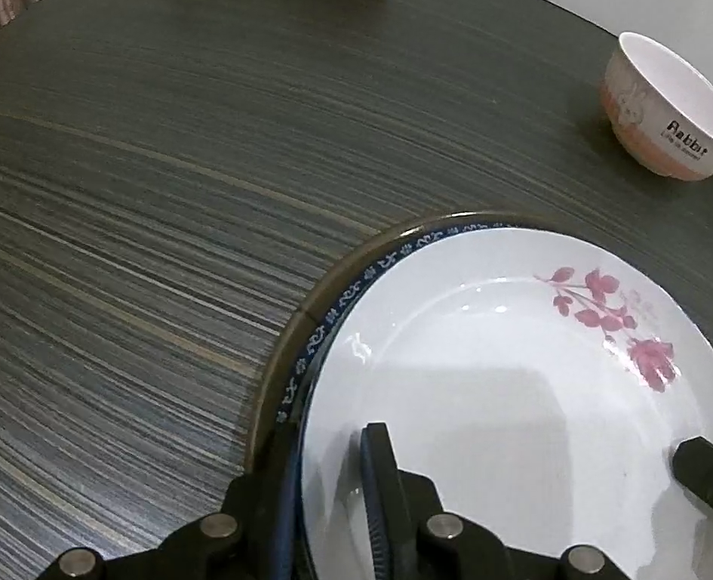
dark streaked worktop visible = Y
